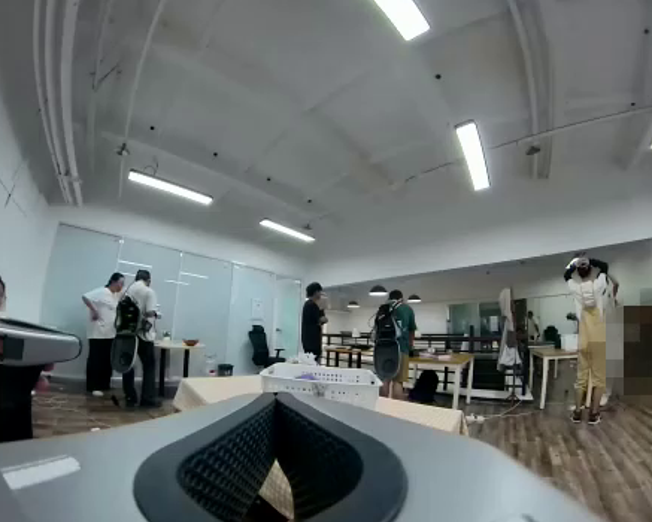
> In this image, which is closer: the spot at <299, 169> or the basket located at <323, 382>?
The basket located at <323, 382>.
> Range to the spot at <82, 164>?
2.2 m.
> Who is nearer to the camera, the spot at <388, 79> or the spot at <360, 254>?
The spot at <388, 79>.
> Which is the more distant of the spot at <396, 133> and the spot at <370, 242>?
The spot at <370, 242>.
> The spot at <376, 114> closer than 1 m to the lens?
No.
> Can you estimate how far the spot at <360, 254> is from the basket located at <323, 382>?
4.5 m.
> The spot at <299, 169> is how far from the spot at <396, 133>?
1.6 m.
